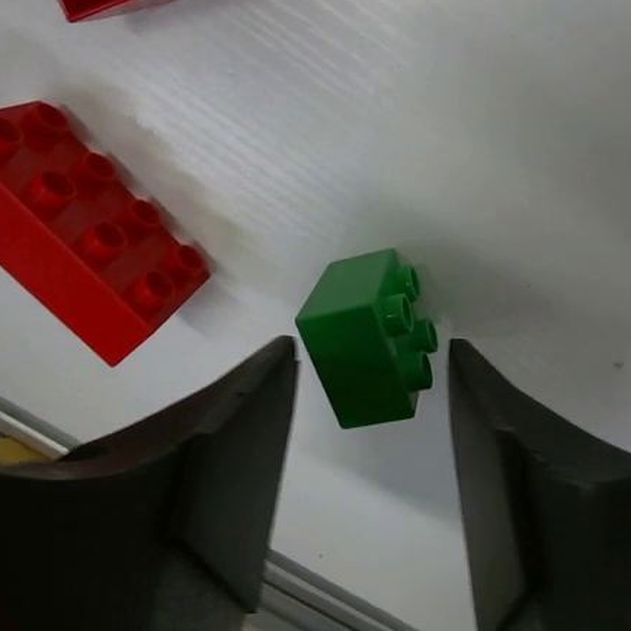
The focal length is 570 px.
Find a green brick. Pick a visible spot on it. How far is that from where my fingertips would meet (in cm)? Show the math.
Where the fingertips would meet: pixel (369, 351), depth ≈ 14.9 cm
Green brick: pixel (365, 336), depth ≈ 12.6 cm
Ahead = object depth - fingertip depth = 12.6 - 14.9 = -2.3 cm
Right of the fingertips ≈ 0.0 cm
Down from the fingertips ≈ -0.6 cm
Straight-line distance = √(ahead² + right² + down²) = √((-2.3)² + 0.0² + (-0.6)²) = 2.4 cm
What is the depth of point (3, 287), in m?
0.177
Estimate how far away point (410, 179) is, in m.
0.140
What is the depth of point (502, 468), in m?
0.074
